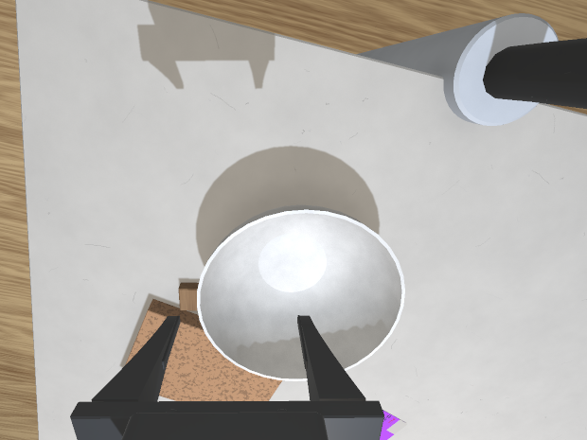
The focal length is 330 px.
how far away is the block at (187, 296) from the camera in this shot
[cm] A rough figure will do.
Approximately 37 centimetres
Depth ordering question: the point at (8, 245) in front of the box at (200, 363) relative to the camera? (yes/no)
No
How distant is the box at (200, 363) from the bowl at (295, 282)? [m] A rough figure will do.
Approximately 0.16 metres
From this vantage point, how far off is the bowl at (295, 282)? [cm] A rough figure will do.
Approximately 39 centimetres
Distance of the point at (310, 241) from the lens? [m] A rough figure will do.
Approximately 0.37 metres
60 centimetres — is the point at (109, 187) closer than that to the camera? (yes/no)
Yes
